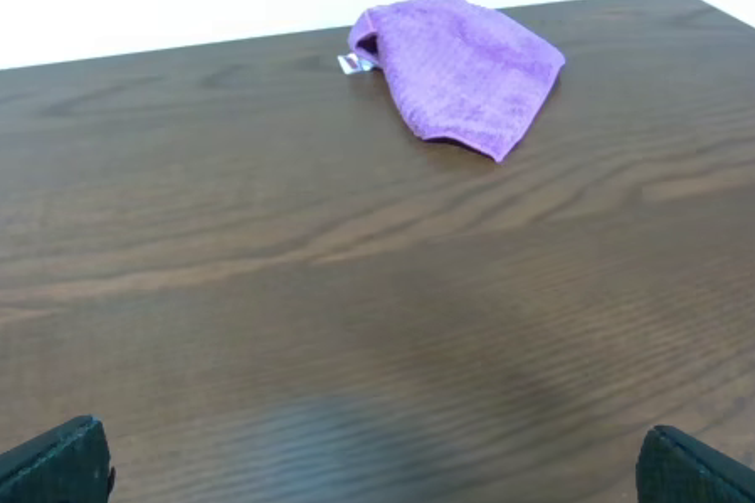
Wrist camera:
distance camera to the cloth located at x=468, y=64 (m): 0.478
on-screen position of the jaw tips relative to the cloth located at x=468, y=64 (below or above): below
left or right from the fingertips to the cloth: right
